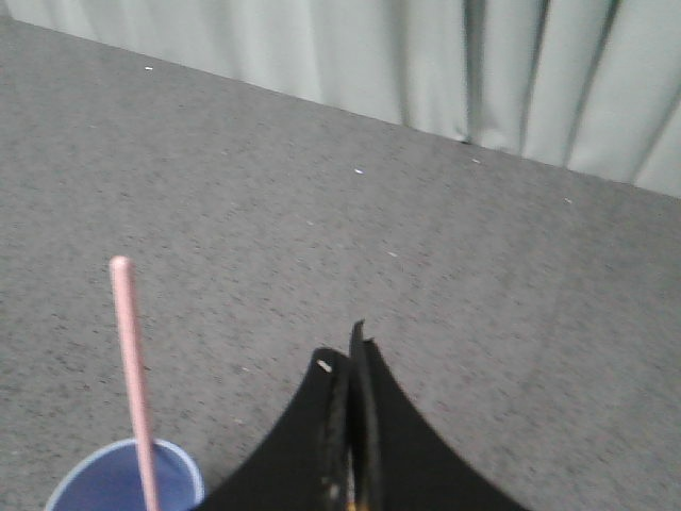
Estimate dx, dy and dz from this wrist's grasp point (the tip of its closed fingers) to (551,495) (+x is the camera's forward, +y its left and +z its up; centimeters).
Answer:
(24.1, -14.2, -13.8)

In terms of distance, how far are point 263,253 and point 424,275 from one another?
0.157 metres

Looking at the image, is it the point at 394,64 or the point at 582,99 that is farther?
the point at 394,64

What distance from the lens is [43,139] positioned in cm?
65.5

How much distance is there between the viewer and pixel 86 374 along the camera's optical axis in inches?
17.01

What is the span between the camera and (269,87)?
0.719 m

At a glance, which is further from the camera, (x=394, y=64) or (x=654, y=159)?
(x=394, y=64)

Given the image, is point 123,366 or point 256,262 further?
point 256,262

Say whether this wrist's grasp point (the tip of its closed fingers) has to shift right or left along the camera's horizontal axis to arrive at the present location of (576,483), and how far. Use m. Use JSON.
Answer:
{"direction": "right", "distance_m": 0.160}

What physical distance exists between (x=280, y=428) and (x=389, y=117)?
606mm

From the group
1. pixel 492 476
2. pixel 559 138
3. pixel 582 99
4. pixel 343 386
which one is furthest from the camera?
pixel 559 138

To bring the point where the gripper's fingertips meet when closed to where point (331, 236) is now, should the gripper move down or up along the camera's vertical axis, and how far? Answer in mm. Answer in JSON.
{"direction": "up", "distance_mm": 38}

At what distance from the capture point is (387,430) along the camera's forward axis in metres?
0.079

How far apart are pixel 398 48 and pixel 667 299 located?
370 millimetres

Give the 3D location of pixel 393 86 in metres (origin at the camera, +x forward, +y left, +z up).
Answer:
(0.620, -0.066, 0.185)

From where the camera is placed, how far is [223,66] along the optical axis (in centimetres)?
73.2

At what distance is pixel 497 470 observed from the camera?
0.370 metres

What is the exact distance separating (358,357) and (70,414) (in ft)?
1.262

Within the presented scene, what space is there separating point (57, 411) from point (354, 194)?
1.110 feet

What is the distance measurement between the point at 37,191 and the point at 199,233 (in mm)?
206

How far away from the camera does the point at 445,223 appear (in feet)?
1.752

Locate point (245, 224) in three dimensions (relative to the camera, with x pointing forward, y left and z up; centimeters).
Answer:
(54.3, 9.5, 2.0)

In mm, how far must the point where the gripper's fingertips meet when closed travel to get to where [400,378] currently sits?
316

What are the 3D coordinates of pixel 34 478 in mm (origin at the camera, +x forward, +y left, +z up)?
(377, 216, -168)

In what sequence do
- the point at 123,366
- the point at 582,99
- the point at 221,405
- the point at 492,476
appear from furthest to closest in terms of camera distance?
1. the point at 582,99
2. the point at 123,366
3. the point at 221,405
4. the point at 492,476

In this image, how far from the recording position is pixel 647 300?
0.462 meters

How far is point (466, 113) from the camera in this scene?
590 mm
